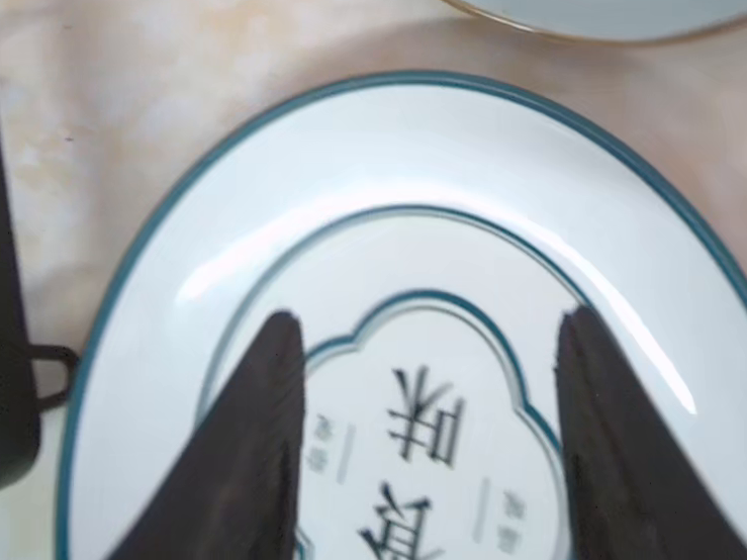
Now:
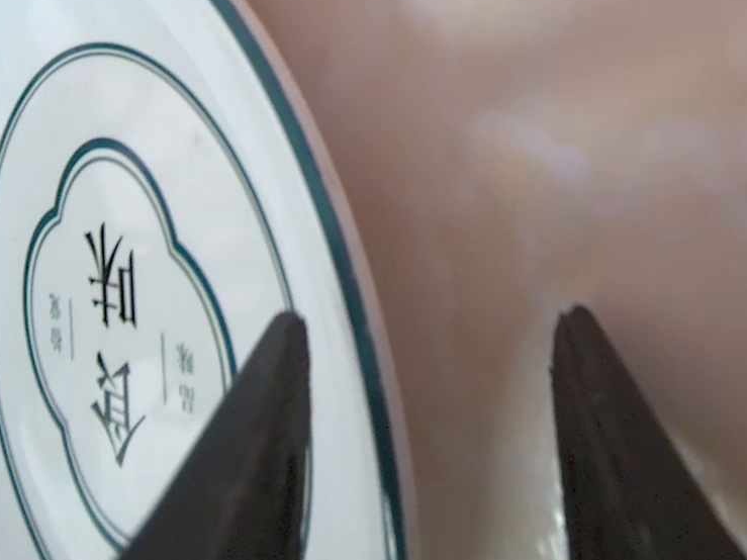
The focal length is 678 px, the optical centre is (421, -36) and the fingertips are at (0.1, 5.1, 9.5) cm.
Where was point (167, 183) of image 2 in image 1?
[525, 352]
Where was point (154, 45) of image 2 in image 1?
[549, 243]
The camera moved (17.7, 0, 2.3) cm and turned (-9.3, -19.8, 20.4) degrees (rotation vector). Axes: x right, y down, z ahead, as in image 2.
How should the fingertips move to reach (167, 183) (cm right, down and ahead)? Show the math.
In image 1: (525, 352)
Lens distortion: small
With the camera's turn undone = (525, 352) rotated by (9.3, 19.8, -20.4) degrees = (894, 159)
Parallax in x = 894 - 167 = 727 px
Pixels from centre = 894 - 421 = 473 px
Depth = (focal length * move right - pixels from centre * move ahead) / parallax = (678 * 17.7 - 473 * 2.3) / 727 = (12000.6 - 1087.9) / 727 = 10912.7 / 727 = 15.0 cm
Right of the camera ≈ -5.6 cm
Down from the camera ≈ 4.5 cm
Offset = (right, down, depth) - fingertips = (-5.6, 4.5, 15.0) - (0.1, 5.1, 9.5) = (-5.7, -0.6, 5.5) cm
Between the fingers? no
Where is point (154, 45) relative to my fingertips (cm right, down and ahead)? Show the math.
In image 1: (549, 243)
Lens distortion: small
With the camera's turn undone = (549, 243) rotated by (9.3, 19.8, -20.4) degrees = (887, 44)
Parallax in x = 887 - 154 = 733 px
Pixels from centre = 887 - 421 = 466 px
Depth = (focal length * move right - pixels from centre * move ahead) / parallax = (678 * 17.7 - 466 * 2.3) / 733 = (12000.6 - 1071.8) / 733 = 10928.8 / 733 = 14.9 cm
Right of the camera = (x - centre x) * depth / focal length = (154 - 421) * 14.9 / 678 = -5.9 cm
Down from the camera = (y - centre y) * depth / focal length = (45 - (-36)) * 14.9 / 678 = 1.8 cm
Offset = (right, down, depth) - fingertips = (-5.9, 1.8, 14.9) - (0.1, 5.1, 9.5) = (-6.0, -3.3, 5.4) cm
Between the fingers? no
